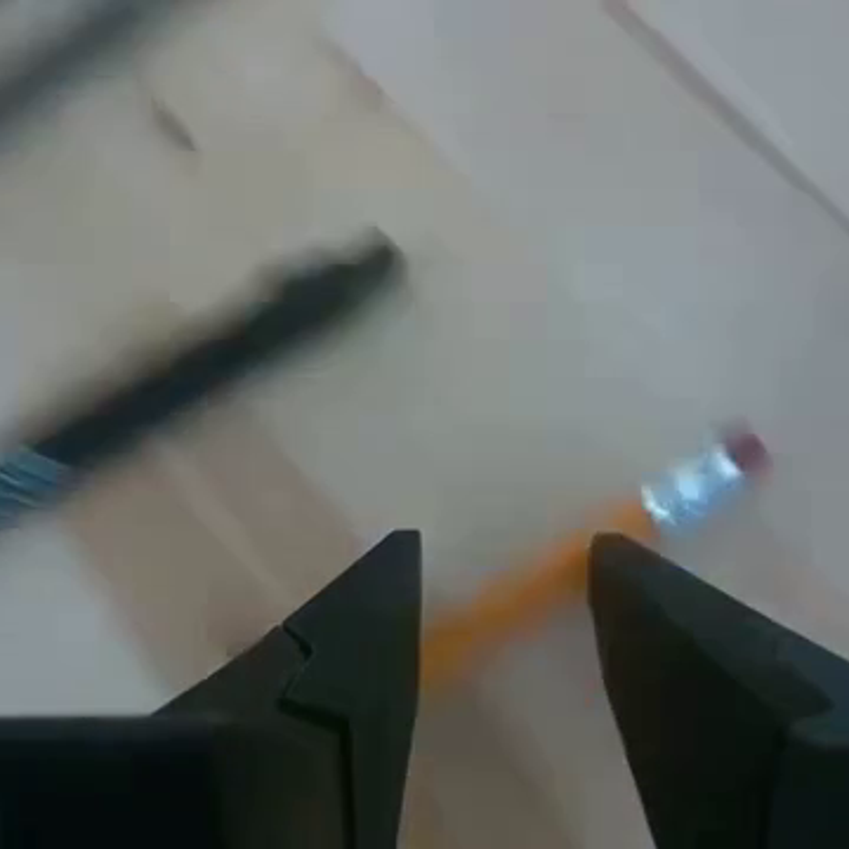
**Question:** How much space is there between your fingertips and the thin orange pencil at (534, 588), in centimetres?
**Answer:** Approx. 0.9 centimetres.

